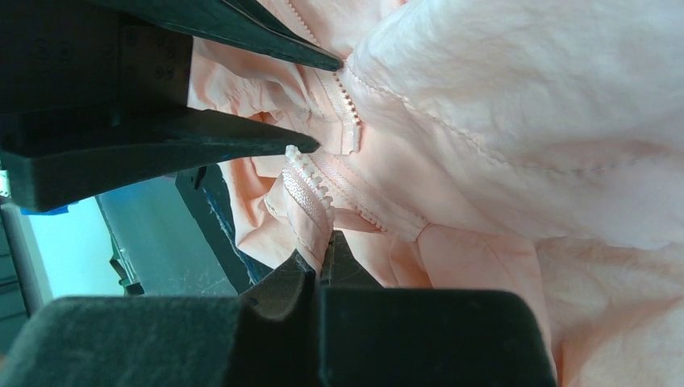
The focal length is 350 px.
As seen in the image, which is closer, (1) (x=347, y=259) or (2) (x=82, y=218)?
(1) (x=347, y=259)

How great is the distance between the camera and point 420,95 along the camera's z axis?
0.375 ft

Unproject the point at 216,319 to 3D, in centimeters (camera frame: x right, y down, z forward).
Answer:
(-1.2, 1.1, 3.3)

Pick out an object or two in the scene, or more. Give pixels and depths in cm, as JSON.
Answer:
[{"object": "toothed zipper tape", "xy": [311, 186], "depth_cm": 11.2}]

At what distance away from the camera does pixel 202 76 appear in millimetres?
218

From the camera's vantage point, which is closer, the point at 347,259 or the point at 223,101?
the point at 347,259

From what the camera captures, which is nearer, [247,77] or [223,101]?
[247,77]

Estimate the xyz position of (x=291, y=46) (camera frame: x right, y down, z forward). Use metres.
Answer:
(-0.021, -0.063, 0.146)

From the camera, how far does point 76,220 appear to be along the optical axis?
219.6cm

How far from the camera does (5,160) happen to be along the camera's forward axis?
0.355 ft

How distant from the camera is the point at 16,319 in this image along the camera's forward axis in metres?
1.781

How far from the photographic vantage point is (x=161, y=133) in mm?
141

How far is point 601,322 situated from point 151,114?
0.220 metres

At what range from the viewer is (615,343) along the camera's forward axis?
13.6 centimetres

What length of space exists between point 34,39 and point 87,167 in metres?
0.041

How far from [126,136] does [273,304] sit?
0.103m

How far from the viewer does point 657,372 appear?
121mm

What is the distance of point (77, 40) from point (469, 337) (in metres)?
0.151
